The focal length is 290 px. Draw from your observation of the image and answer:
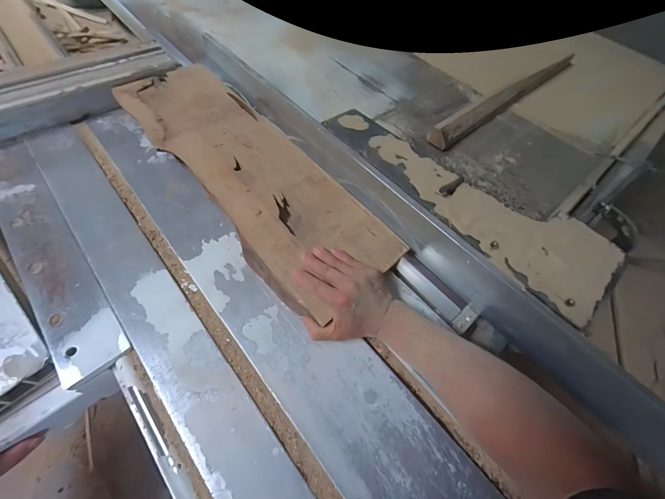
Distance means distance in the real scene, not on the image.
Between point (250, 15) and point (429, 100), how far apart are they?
0.63 m

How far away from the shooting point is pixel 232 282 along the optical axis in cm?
43.4

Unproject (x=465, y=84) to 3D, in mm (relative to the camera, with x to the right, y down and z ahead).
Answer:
(367, -457, 789)

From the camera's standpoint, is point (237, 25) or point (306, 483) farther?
point (237, 25)

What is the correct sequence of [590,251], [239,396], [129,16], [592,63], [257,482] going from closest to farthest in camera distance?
1. [257,482]
2. [239,396]
3. [590,251]
4. [129,16]
5. [592,63]

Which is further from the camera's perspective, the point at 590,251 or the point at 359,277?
the point at 590,251

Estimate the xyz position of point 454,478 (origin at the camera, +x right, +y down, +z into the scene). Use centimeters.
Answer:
(14.3, 26.8, 33.4)

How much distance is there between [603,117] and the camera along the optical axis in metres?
0.77

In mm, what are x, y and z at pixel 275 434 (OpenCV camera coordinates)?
(-68, 221, 342)

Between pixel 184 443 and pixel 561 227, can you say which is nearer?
pixel 184 443

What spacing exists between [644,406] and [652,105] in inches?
36.36

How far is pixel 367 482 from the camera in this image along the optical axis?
32.4 cm

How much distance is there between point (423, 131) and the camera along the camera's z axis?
0.67m

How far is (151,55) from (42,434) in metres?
0.70

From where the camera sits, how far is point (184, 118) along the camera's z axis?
0.56 meters

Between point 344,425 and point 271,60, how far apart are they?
33.03 inches

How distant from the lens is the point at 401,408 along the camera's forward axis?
1.198ft

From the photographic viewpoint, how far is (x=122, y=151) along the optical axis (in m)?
0.56

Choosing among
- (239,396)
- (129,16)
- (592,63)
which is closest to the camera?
(239,396)

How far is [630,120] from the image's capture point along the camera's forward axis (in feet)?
2.49

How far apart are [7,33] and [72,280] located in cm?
111.0

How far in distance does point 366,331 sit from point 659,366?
1.92m

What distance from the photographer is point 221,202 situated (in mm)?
456
